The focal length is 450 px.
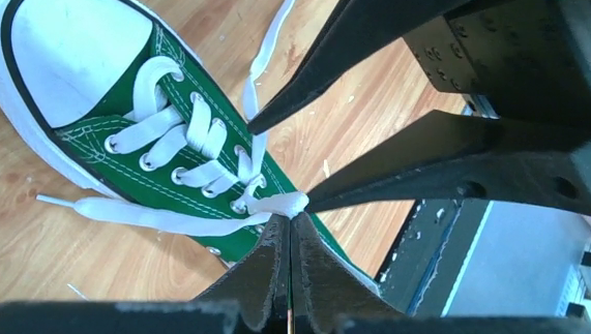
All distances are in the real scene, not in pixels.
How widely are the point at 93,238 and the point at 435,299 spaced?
1.205 ft

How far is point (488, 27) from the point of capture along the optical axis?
0.128 metres

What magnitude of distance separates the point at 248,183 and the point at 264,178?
15 millimetres

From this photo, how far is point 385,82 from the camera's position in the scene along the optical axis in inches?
15.98

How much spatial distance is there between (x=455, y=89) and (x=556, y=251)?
68.7 cm

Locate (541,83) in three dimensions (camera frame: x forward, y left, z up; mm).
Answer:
(123, -68, 23)

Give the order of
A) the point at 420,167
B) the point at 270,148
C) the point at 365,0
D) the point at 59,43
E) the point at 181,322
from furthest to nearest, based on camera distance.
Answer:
1. the point at 270,148
2. the point at 59,43
3. the point at 420,167
4. the point at 365,0
5. the point at 181,322

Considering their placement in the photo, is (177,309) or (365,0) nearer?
(177,309)

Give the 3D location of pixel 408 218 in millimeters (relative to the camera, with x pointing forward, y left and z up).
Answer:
(446, -112, -51)

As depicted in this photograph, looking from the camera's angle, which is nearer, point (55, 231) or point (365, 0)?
point (365, 0)

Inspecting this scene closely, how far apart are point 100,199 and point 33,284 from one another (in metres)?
0.053

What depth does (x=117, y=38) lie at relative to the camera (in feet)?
0.668

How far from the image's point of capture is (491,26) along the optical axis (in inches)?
4.98

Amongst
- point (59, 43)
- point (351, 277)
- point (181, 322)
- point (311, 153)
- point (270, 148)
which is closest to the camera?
point (181, 322)

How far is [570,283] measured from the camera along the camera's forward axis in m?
0.792

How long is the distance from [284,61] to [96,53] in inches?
6.04

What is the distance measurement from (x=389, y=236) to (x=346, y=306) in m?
0.359

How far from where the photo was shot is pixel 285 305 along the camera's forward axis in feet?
0.263

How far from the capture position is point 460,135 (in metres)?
0.160

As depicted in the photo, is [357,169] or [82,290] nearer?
[357,169]

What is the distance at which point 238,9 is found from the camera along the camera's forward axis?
296 mm

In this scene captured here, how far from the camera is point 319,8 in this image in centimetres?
34.5

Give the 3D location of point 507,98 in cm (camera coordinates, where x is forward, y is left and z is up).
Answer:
(14.5, -6.9, 2.2)
